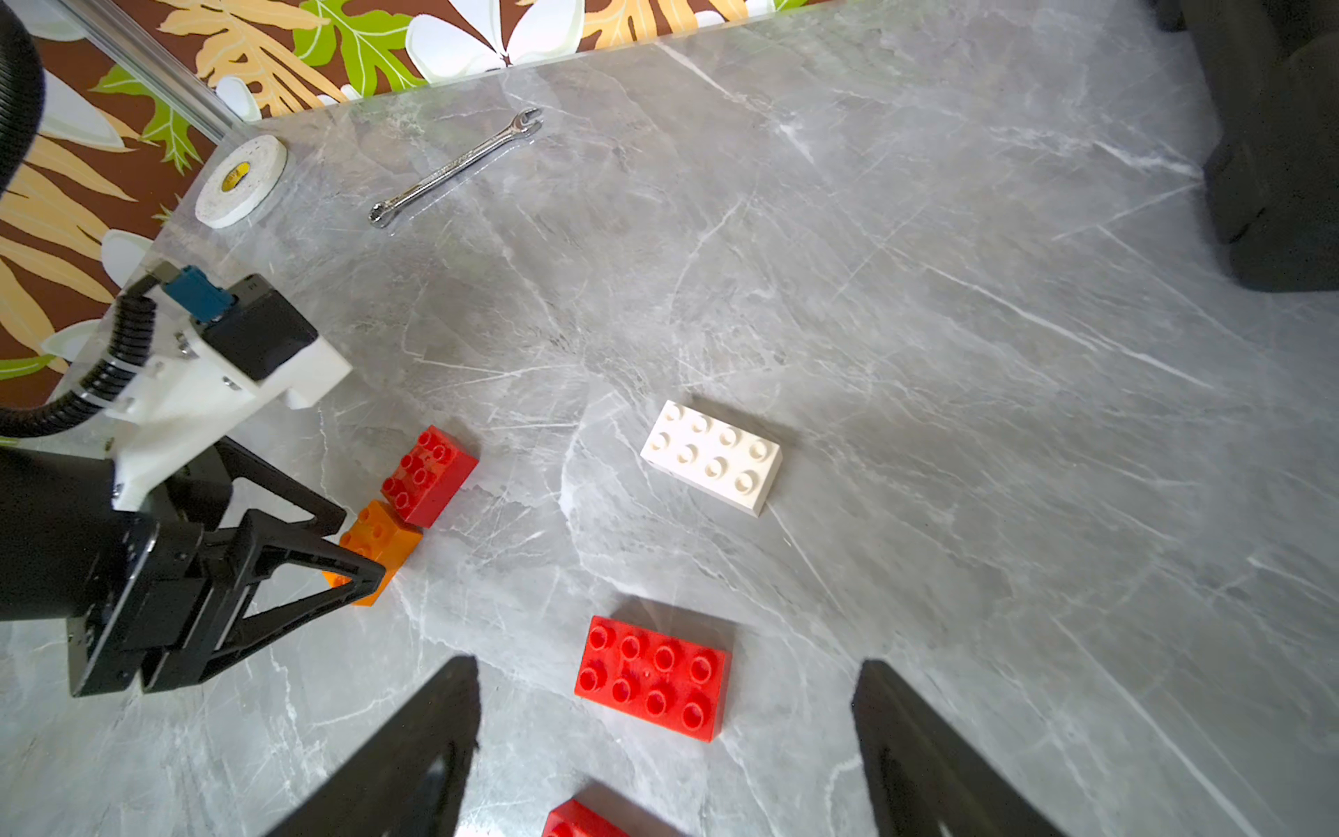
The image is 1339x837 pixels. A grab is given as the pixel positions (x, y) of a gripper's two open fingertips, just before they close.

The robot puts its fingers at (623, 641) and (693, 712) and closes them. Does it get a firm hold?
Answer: No

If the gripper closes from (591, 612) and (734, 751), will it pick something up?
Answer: Yes

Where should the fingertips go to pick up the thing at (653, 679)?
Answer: [[642, 744], [670, 606]]

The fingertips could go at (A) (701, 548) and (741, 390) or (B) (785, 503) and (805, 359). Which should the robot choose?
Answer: A

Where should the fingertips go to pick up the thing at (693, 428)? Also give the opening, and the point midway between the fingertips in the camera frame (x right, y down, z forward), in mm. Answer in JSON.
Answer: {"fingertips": [[690, 512], [736, 414]], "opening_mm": 54, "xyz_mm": [25, 22, 245]}

